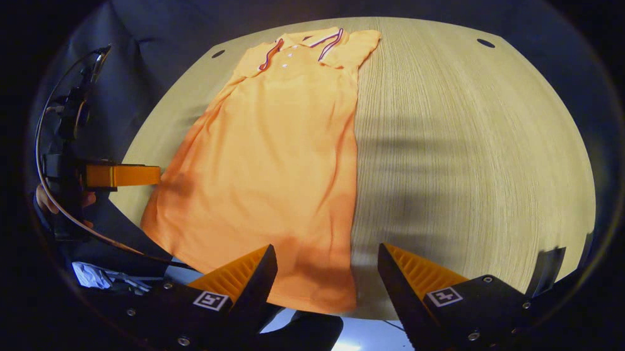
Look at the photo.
In the real scene, the surface at (260, 239) and the shirt at pixel (275, 148) are separated by 12 cm, point to point.
The surface at (455, 132) lies at roughly 19 cm from the camera.
The depth of the surface at (239, 118) minus the depth of the shirt at pixel (275, 148) comes out to 4 cm.
Along the optical axis, the surface at (431, 31) is offset behind the surface at (352, 256) by 14 cm.
The distance from the camera to the surface at (432, 206) comes out to 17 cm.
The depth at the surface at (487, 109) is 19 cm.
The distance from the camera to the surface at (260, 239) is 19 cm.
Measured in 3D, the distance from the surface at (455, 132) to the surface at (239, 118) is 30 cm.
